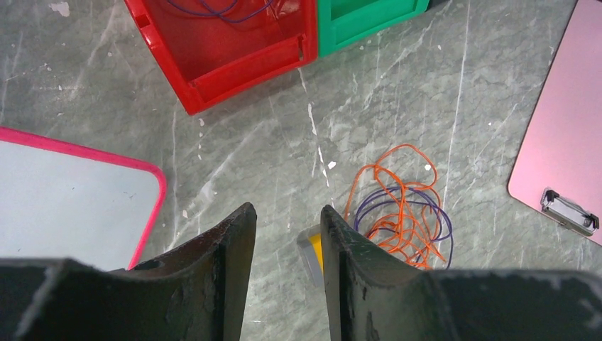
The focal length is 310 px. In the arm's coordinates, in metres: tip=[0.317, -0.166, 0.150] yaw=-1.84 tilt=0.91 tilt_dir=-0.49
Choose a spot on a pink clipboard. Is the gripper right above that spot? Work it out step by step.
Pink clipboard: pixel (559, 160)
Where the gripper would land: (252, 188)
Error right in the image ≈ 0.383 m
Error up in the image ≈ 0.032 m
Image right, in the arm's axes = (cos(yaw), sin(yaw)) = (cos(-1.84), sin(-1.84)) = (-0.266, -0.964)
Image up, in the arm's axes = (-sin(yaw), cos(yaw)) = (0.964, -0.266)
Move = error right * image right + error up * image up = 0.383 * (-0.266, -0.964) + 0.032 * (0.964, -0.266) = (-0.071, -0.378) m
Target = tip + move = (0.317, -0.166) + (-0.071, -0.378) = (0.246, -0.544) m
Distance to move = sqrt((-0.071)^2 + (-0.378)^2) = 0.385 m
Lined up (within 0.02 m)? 0.385 >= 0.02, so no
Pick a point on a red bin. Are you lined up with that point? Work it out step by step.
Red bin: pixel (218, 55)
Where the gripper would land: (252, 188)
Error right in the image ≈ -0.032 m
Error up in the image ≈ 0.119 m
Image right, in the arm's axes = (cos(yaw), sin(yaw)) = (cos(-1.84), sin(-1.84)) = (-0.266, -0.964)
Image up, in the arm's axes = (-sin(yaw), cos(yaw)) = (0.964, -0.266)
Move = error right * image right + error up * image up = -0.032 * (-0.266, -0.964) + 0.119 * (0.964, -0.266) = (0.123, -0.001) m
Target = tip + move = (0.317, -0.166) + (0.123, -0.001) = (0.440, -0.167) m
Distance to move = sqrt(0.123^2 + (-0.001)^2) = 0.123 m
Lined up (within 0.02 m)? 0.123 >= 0.02, so no
